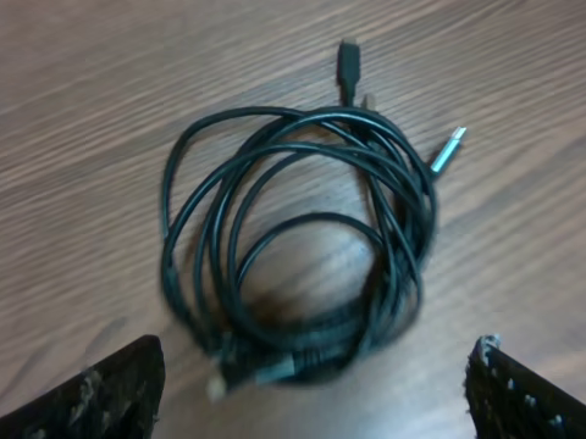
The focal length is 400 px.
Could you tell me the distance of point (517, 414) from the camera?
0.231 ft

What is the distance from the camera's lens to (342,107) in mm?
210

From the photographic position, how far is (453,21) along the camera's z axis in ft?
0.77

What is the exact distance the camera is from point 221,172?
217 mm

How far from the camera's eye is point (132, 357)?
0.08m

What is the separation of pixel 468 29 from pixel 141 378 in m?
0.25

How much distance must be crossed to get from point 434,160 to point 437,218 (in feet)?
0.11

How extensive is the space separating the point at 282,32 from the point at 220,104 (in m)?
0.06

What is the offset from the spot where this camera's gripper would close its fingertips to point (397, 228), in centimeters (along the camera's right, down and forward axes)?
(5.0, -2.9, 11.4)

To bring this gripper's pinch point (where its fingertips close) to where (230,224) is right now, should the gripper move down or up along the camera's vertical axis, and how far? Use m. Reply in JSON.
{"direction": "up", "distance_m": 0.031}

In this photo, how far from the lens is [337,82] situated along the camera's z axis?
23.4cm

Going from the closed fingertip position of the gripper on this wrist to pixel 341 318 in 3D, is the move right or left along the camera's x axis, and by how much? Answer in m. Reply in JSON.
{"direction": "right", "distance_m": 0.021}

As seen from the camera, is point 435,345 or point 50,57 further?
point 50,57

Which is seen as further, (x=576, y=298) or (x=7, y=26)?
(x=7, y=26)

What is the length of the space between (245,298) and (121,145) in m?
0.11

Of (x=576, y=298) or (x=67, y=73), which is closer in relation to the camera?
(x=576, y=298)

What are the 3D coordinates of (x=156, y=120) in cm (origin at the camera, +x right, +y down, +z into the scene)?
(-7.9, -5.8, 23.7)

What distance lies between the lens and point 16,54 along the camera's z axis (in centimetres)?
24.3

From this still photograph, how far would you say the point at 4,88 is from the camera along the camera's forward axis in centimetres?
24.2

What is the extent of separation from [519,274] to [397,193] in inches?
3.54

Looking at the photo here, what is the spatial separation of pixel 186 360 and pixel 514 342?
18.9cm

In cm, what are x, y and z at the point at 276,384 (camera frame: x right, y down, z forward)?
(-0.9, 9.3, 22.4)

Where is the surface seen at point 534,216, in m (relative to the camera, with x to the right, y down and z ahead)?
(0.142, -0.002, 0.223)

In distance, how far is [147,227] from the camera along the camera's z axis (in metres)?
0.23

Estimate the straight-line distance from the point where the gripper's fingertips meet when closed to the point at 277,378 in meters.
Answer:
0.13
